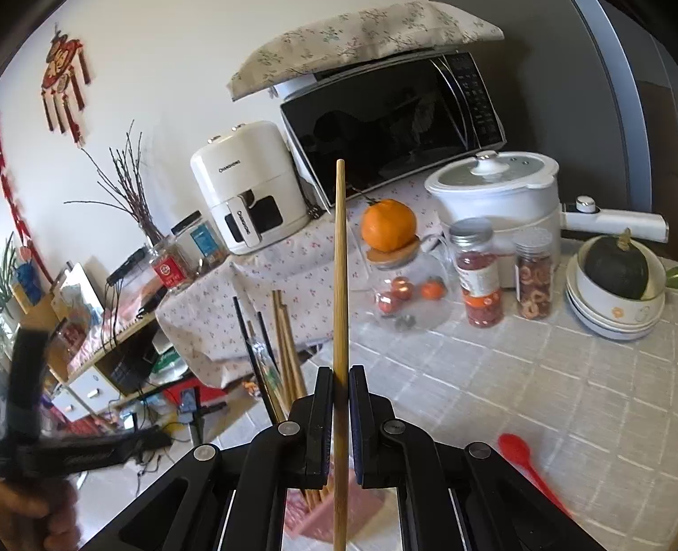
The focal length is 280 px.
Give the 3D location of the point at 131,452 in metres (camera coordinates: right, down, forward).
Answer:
(-0.160, 0.128, 0.131)

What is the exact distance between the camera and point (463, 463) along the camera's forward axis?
60 mm

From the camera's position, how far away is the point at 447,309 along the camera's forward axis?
420 millimetres

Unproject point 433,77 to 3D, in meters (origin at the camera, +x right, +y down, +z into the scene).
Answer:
(0.196, -0.429, 0.450)

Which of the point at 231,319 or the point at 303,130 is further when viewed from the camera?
the point at 231,319

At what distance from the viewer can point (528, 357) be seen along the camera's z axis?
0.28m

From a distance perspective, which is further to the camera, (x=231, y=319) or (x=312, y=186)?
(x=231, y=319)

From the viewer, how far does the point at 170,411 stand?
0.88m

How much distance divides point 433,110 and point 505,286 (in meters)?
0.40

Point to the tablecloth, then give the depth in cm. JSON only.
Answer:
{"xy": [542, 392], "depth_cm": 22.8}

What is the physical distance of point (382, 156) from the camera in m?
0.53

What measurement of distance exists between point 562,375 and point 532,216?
0.21 meters

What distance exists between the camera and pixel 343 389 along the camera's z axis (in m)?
0.11

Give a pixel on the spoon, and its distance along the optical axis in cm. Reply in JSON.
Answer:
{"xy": [530, 470], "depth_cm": 16.3}

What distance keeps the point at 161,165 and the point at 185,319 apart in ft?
1.74

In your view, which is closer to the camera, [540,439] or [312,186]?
[540,439]

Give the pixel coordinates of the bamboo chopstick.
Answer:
(339, 276)

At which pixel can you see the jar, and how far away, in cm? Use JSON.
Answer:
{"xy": [401, 287], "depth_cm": 40.7}

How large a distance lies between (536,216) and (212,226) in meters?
0.70

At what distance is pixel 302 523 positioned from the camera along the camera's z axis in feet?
0.46

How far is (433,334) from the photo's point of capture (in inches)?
15.35
